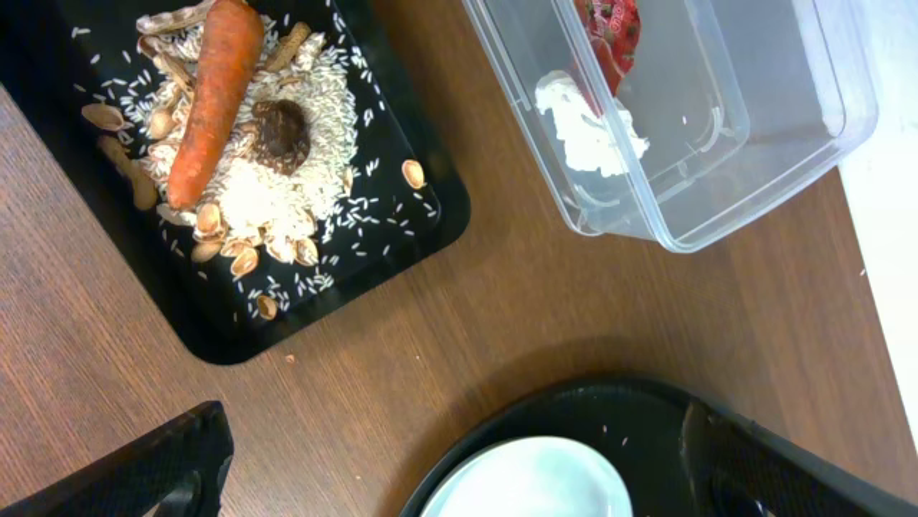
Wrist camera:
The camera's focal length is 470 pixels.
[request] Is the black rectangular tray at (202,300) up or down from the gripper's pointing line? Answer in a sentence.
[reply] The gripper should go down.
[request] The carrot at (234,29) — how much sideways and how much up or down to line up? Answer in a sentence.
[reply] Adjust 12.6cm to the left and 7.4cm up.
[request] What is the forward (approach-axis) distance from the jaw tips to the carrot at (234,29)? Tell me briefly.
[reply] Around 21.7cm to go.
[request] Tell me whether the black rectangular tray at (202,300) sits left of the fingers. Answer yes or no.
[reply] yes
